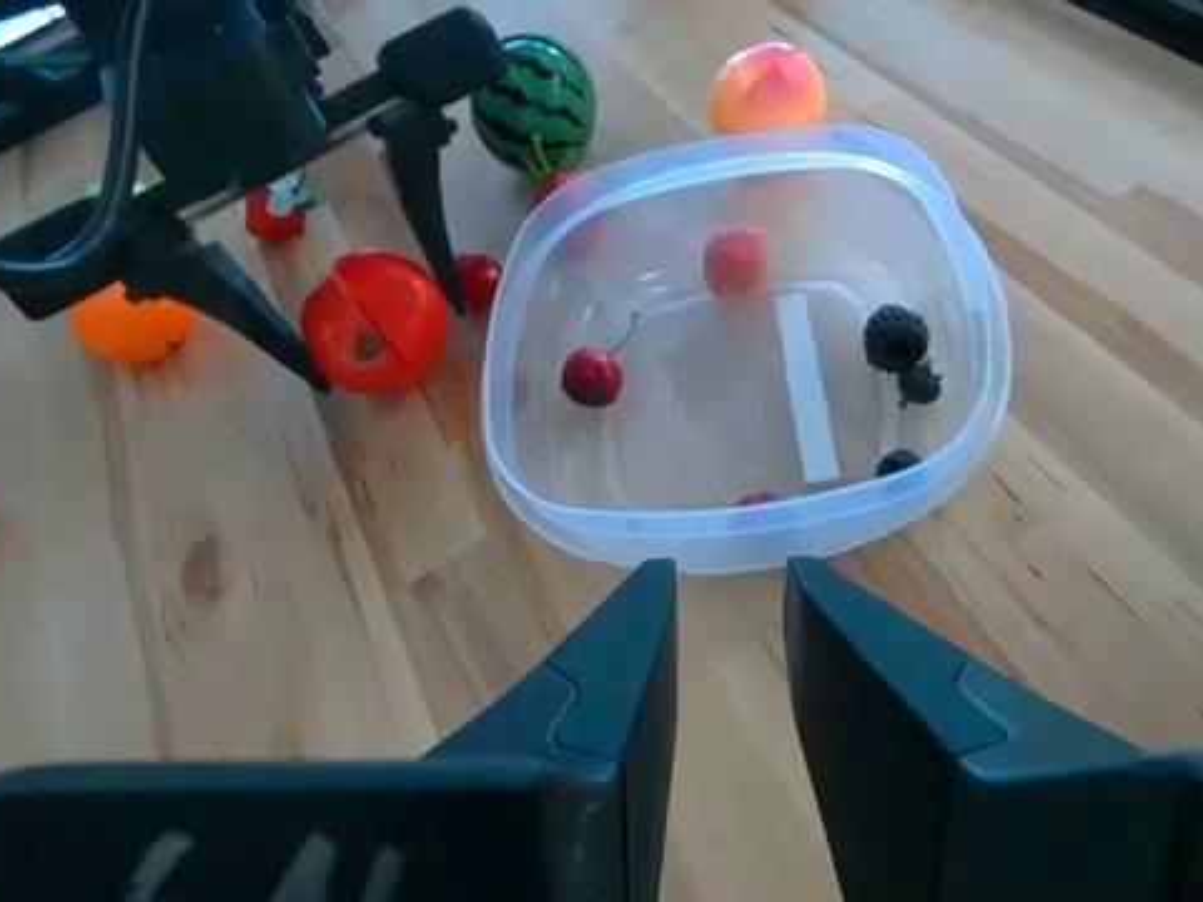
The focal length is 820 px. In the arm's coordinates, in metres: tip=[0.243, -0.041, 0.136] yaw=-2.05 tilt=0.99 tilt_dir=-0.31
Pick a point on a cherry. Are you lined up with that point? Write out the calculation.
Cherry: at (592, 374)
Where the gripper would land if it went straight down: (836, 820)
Gap right in the picture ≈ -0.074 m
Gap up in the picture ≈ 0.161 m
Picture right, in the arm's axes = (cos(yaw), sin(yaw)) = (cos(-2.05), sin(-2.05)) = (-0.461, -0.887)
Picture up, in the arm's axes = (-sin(yaw), cos(yaw)) = (0.887, -0.461)
Move = gap right × picture right + gap up × picture up = -0.074 × (-0.461, -0.887) + 0.161 × (0.887, -0.461) = (0.177, -0.009) m
Target = tip + move = (0.243, -0.041) + (0.177, -0.009) = (0.420, -0.050) m
Length of the move = √(0.177² + (-0.009)²) = 0.177 m
Lined up (within 0.02 m)? 0.177 ≥ 0.02, so no
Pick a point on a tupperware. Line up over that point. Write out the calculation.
Tupperware: at (755, 409)
Where the gripper would land if it went straight down: (836, 820)
Gap right in the picture ≈ -0.014 m
Gap up in the picture ≈ 0.146 m
Picture right, in the arm's axes = (cos(yaw), sin(yaw)) = (cos(-2.05), sin(-2.05)) = (-0.461, -0.887)
Picture up, in the arm's axes = (-sin(yaw), cos(yaw)) = (0.887, -0.461)
Move = gap right × picture right + gap up × picture up = -0.014 × (-0.461, -0.887) + 0.146 × (0.887, -0.461) = (0.136, -0.055) m
Target = tip + move = (0.243, -0.041) + (0.136, -0.055) = (0.379, -0.096) m
Length of the move = √(0.136² + (-0.055)²) = 0.147 m
Lined up already (within 0.02 m)? 0.147 ≥ 0.02, so no
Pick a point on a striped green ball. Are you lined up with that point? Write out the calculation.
Striped green ball: at (537, 103)
Where the gripper would land if it went straight down: (836, 820)
Gap right in the picture ≈ -0.098 m
Gap up in the picture ≈ 0.301 m
Picture right, in the arm's axes = (cos(yaw), sin(yaw)) = (cos(-2.05), sin(-2.05)) = (-0.461, -0.887)
Picture up, in the arm's axes = (-sin(yaw), cos(yaw)) = (0.887, -0.461)
Move = gap right × picture right + gap up × picture up = -0.098 × (-0.461, -0.887) + 0.301 × (0.887, -0.461) = (0.312, -0.052) m
Target = tip + move = (0.243, -0.041) + (0.312, -0.052) = (0.555, -0.093) m
Length of the move = √(0.312² + (-0.052)²) = 0.316 m
Lined up (within 0.02 m)? 0.316 ≥ 0.02, so no
